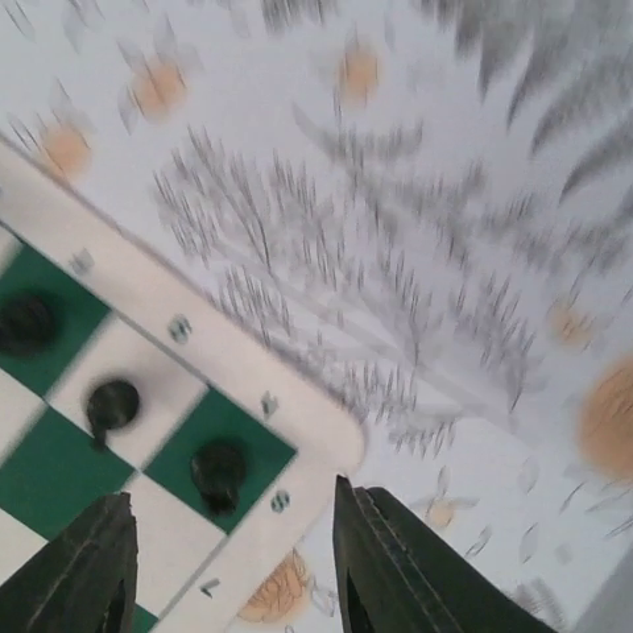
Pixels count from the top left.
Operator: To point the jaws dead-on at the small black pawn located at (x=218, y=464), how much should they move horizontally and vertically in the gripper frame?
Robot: Go 0.9 cm to the left and 4.4 cm down.
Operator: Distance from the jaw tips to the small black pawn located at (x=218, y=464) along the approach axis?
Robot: The small black pawn located at (x=218, y=464): 6.8 cm.
